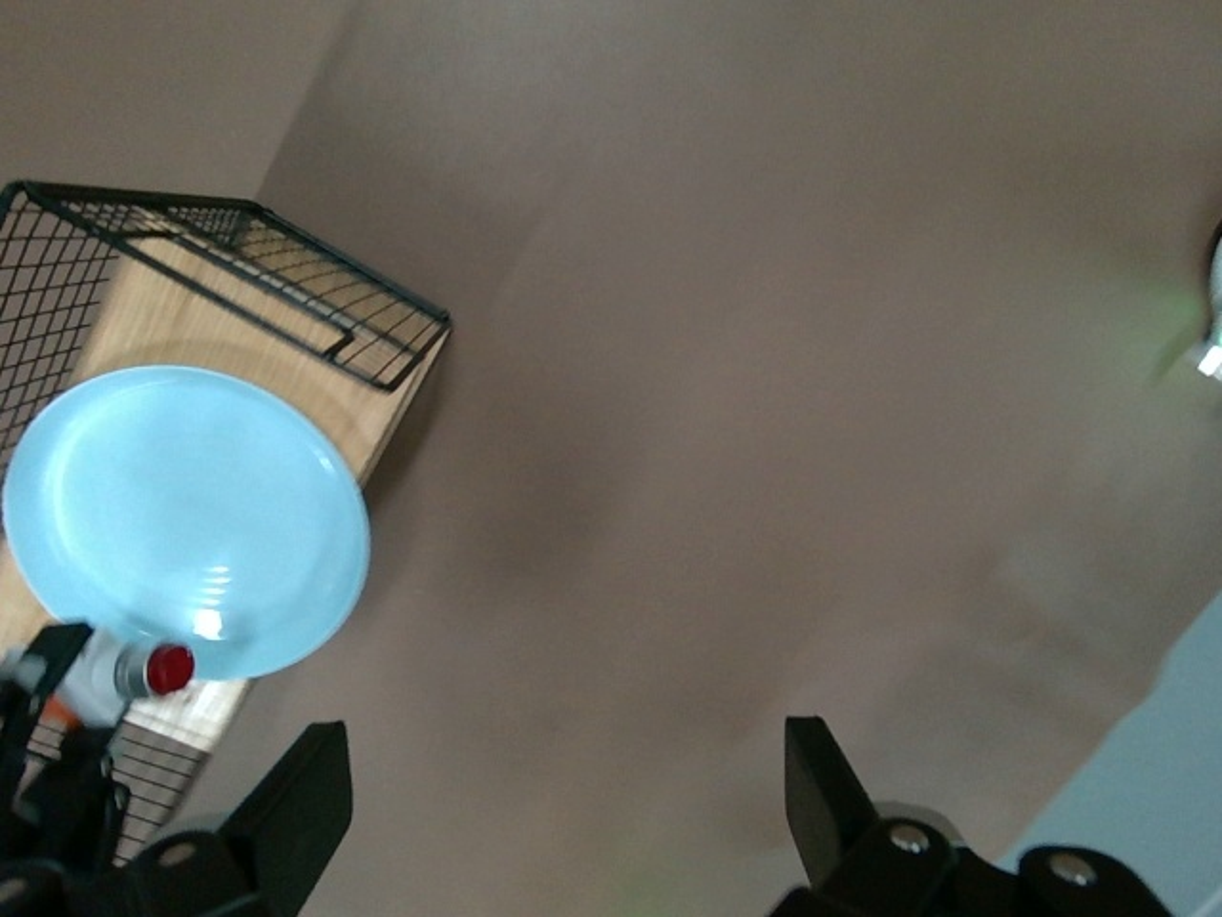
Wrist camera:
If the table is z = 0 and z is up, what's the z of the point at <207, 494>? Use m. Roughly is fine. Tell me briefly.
It's 0.16 m up.
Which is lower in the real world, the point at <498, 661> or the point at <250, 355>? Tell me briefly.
The point at <498, 661> is lower.
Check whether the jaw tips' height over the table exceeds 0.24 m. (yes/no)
Yes
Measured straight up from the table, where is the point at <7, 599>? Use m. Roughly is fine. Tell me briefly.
Its height is 0.15 m.
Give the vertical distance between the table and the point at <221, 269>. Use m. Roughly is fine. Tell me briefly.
Its height is 0.17 m.
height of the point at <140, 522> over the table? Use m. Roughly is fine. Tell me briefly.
Its height is 0.16 m.
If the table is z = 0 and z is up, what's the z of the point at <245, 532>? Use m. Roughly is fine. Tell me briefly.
It's 0.16 m up.
